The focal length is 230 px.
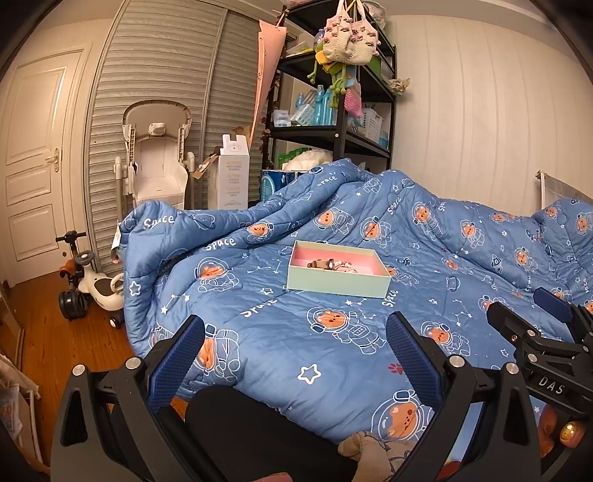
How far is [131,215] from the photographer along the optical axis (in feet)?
1.394

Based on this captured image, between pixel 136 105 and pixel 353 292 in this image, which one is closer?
pixel 353 292

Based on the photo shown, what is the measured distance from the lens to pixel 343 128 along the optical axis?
35.10 inches

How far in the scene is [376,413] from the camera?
18.6 cm

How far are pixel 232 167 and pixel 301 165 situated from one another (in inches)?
14.73

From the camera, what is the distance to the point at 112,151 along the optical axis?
963 mm

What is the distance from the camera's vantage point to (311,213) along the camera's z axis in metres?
0.696

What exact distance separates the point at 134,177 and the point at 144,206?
925 millimetres

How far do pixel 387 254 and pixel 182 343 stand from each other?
2.108 ft

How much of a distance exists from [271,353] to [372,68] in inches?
59.71

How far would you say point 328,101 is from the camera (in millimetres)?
940

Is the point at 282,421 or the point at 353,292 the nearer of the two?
the point at 282,421

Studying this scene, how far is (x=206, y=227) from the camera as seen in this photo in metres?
0.478

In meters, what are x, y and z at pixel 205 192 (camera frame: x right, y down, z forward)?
(-0.649, -0.414, 1.513)

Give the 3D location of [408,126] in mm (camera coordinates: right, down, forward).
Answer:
(826, -896, 1336)

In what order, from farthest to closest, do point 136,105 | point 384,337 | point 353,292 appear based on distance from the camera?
point 136,105 > point 353,292 > point 384,337

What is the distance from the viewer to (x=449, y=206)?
684 millimetres
